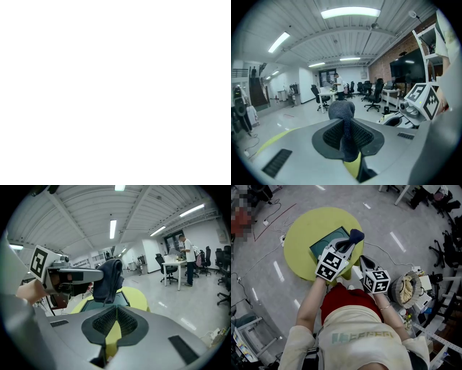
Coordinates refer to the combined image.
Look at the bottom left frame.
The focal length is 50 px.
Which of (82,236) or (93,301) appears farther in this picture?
(82,236)

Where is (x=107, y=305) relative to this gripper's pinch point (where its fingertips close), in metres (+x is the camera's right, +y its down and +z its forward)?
(-0.039, 0.075, 0.142)

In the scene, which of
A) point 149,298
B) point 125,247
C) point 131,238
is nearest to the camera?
point 149,298

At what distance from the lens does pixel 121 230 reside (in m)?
2.249

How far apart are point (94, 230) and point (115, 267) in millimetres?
3019

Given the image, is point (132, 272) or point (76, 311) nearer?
point (76, 311)

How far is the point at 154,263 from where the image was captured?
3.411m

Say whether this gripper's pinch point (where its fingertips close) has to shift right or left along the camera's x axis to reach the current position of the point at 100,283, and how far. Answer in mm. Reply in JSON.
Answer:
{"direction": "left", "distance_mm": 34}

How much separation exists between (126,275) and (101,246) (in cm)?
306.2

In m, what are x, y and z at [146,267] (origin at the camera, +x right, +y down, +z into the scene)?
(2.064, -0.768, 3.514)

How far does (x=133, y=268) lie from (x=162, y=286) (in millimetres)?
3415

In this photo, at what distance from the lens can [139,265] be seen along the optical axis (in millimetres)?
3735

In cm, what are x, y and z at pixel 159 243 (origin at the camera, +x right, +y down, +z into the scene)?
(340.8, -279.5, 327.7)

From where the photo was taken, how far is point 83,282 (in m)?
0.106

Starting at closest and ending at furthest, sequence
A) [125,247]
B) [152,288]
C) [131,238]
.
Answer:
[152,288]
[131,238]
[125,247]

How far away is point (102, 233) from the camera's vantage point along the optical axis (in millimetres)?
2199

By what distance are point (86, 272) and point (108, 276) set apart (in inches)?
2.07

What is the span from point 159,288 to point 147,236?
149.59 inches

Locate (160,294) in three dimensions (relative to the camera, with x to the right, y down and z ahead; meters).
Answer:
(1.198, 0.427, 1.253)

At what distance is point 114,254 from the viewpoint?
472.9 centimetres

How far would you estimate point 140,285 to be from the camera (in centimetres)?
217.6

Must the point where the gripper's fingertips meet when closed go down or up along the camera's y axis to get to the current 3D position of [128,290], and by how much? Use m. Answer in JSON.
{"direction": "down", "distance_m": 0.062}

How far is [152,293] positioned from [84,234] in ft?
11.915

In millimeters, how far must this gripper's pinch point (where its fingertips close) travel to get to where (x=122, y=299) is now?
180

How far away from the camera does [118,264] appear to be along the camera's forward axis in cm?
14.4

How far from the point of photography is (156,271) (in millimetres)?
3510

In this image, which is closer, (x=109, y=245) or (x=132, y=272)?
(x=109, y=245)
